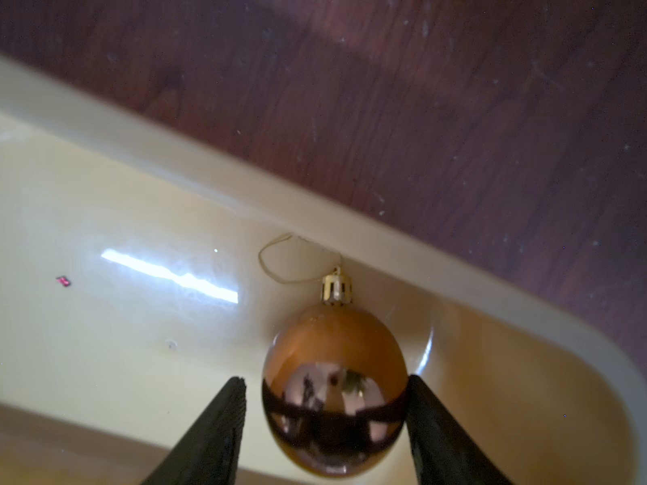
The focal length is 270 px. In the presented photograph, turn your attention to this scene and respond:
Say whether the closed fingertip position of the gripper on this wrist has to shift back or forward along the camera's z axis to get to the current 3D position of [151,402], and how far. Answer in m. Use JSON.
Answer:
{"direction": "forward", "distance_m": 0.025}

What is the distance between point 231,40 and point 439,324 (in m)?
0.127

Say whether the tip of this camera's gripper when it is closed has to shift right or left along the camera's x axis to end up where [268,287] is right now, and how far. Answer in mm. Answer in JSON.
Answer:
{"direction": "left", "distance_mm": 24}

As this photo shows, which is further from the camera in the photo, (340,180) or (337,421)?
(340,180)

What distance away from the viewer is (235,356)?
0.117 m

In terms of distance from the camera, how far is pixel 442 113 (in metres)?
0.097

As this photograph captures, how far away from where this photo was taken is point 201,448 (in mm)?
59

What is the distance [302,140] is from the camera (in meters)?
0.096

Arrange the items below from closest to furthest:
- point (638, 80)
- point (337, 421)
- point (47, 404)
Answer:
point (337, 421)
point (638, 80)
point (47, 404)

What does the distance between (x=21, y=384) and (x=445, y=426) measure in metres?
0.164

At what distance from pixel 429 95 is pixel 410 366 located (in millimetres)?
105

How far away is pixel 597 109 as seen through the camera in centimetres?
9.9

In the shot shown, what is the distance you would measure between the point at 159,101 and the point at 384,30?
78 millimetres

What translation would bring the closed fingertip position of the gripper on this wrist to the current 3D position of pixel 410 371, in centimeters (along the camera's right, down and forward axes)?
(3.8, 0.5, 2.8)

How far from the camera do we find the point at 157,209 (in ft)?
0.325

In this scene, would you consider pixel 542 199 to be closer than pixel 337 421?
No

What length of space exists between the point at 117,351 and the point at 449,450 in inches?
4.91

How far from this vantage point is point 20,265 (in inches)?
4.00

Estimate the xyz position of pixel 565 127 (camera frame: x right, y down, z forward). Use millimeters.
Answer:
(91, -40, 100)

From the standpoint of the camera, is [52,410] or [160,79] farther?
[52,410]

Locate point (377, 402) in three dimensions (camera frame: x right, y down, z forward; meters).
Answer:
(0.015, 0.042, 0.077)

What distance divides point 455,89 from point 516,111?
0.025 meters

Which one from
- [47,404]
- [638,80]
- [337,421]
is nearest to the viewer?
[337,421]

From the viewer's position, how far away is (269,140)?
96mm

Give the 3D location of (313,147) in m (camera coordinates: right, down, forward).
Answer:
(-0.003, -0.032, 0.097)

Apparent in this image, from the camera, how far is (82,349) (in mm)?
112

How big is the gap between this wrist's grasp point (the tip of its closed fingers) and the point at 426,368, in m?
0.052
